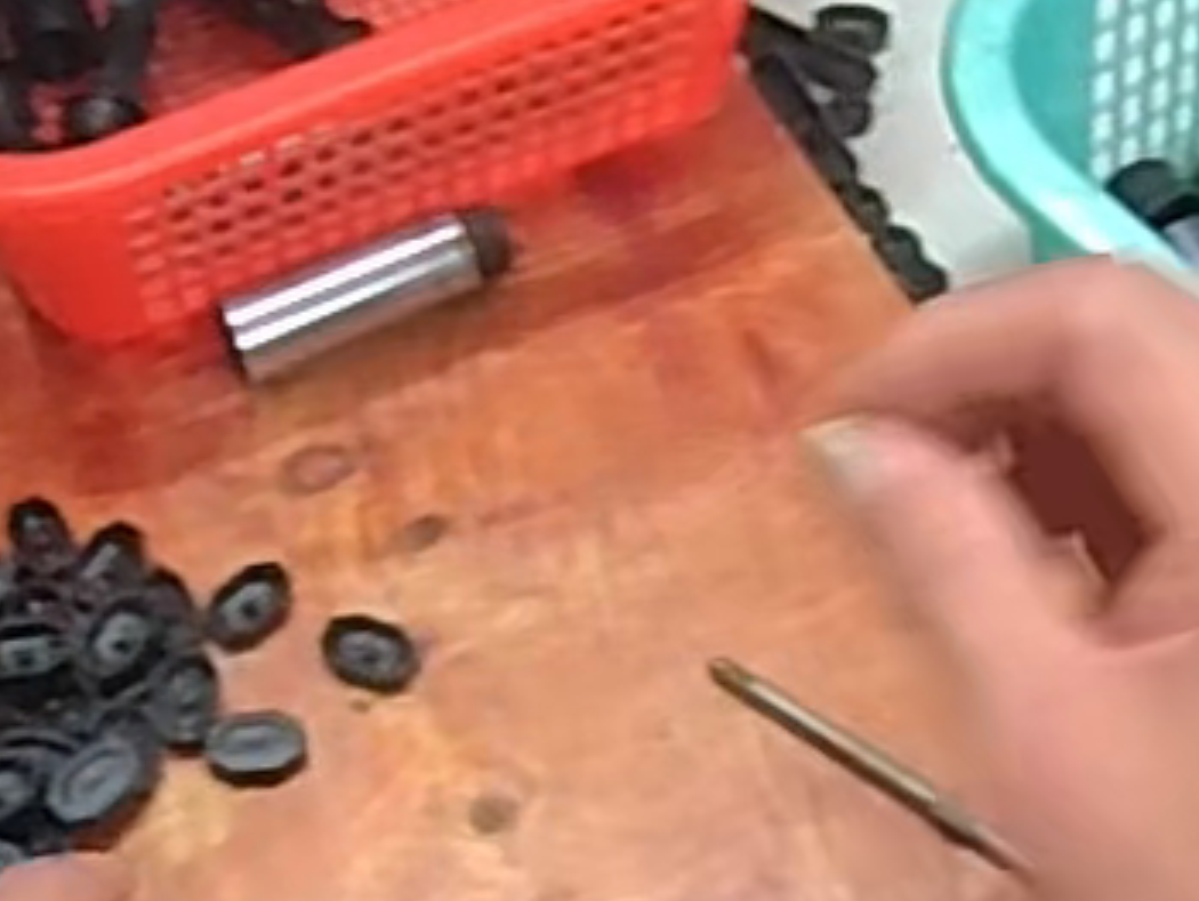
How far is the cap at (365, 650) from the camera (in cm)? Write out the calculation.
Opposite edges: (322, 655), (422, 655)
Actual span ≈ 2.3 cm
Span in the image = 422 - 322 = 100 px
Focal length ≈ 2120 px
Distance from the camera = focal length × actual span / span in the image = 2120 × 2.3 / 100 = 48.8 cm
